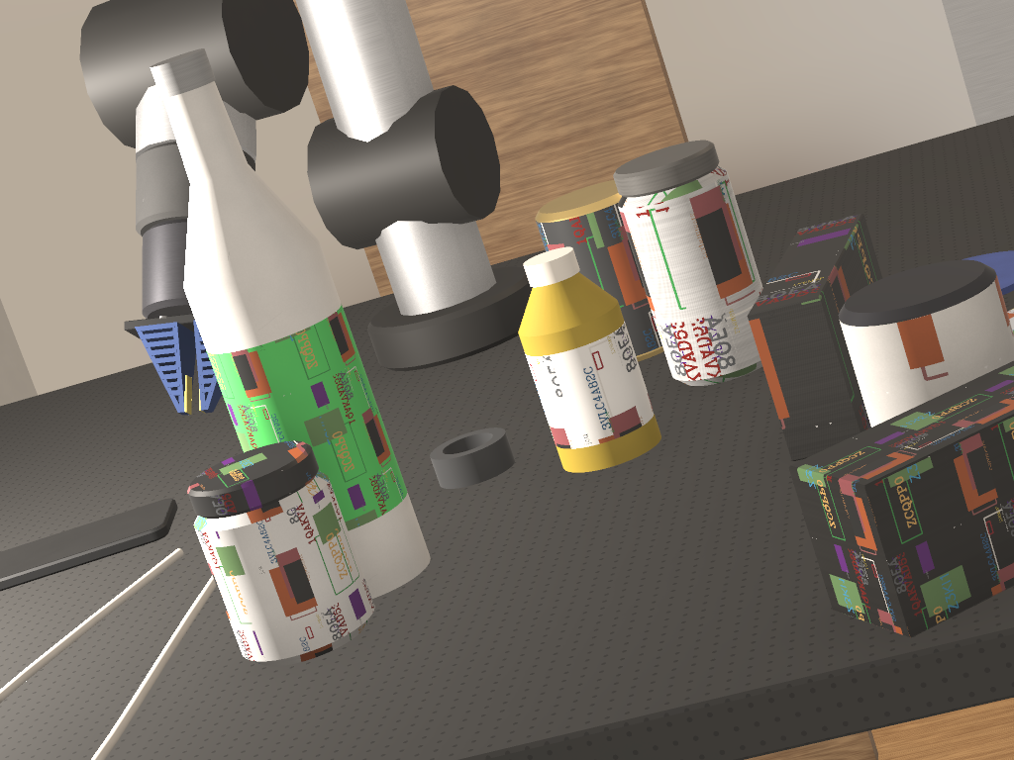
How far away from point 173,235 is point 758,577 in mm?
501

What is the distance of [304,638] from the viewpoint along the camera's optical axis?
1.215 m

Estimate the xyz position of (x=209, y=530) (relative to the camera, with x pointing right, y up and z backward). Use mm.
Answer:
(-150, -76, -1211)

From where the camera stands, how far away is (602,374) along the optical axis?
53.67 inches

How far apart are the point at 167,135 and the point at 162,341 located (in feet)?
0.418

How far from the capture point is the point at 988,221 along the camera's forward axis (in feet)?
5.381

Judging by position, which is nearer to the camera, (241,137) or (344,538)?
(344,538)

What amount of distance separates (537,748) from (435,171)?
0.756 meters

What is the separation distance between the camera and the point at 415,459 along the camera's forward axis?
5.011 ft

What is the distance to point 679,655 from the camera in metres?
1.068

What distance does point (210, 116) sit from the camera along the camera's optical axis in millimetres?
1246

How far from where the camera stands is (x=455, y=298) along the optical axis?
5.794 ft

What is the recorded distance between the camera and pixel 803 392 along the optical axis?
126.3 cm

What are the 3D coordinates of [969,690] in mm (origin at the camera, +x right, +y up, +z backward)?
(190, -128, -989)

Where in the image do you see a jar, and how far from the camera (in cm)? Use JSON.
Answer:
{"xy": [280, 554], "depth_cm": 120.4}

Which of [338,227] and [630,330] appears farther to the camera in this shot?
[338,227]

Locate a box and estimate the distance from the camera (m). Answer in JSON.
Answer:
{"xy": [814, 333], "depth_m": 1.251}

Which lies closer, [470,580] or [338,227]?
[470,580]

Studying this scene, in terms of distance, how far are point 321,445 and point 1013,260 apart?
0.492m
